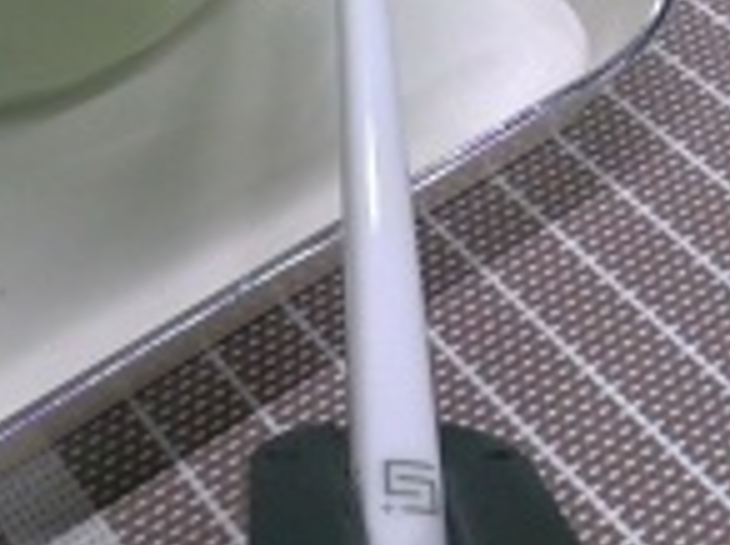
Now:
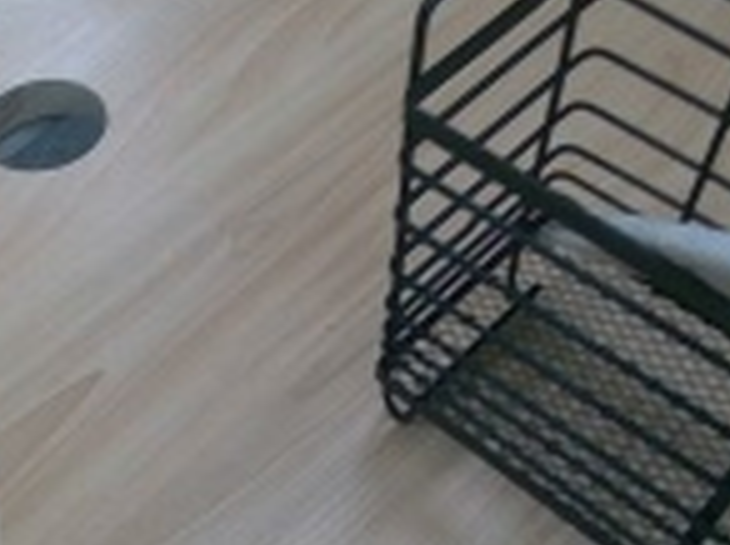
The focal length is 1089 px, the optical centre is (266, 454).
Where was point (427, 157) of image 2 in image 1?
out of view
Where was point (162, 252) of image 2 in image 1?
out of view
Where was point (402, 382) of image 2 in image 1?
out of view
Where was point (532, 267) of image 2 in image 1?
out of view
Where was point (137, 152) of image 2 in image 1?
out of view
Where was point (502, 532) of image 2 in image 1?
out of view
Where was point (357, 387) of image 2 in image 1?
out of view
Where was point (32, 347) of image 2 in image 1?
out of view
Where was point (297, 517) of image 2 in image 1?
out of view
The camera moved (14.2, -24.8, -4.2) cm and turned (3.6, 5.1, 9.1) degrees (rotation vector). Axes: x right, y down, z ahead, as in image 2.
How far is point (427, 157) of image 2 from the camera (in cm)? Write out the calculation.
Same point in image 1: out of view, so can't triangulate
Estimated depth ≈ 39.8 cm
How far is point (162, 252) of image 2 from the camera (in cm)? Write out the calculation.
Same point in image 1: out of view, so can't triangulate
Estimated depth ≈ 37.6 cm
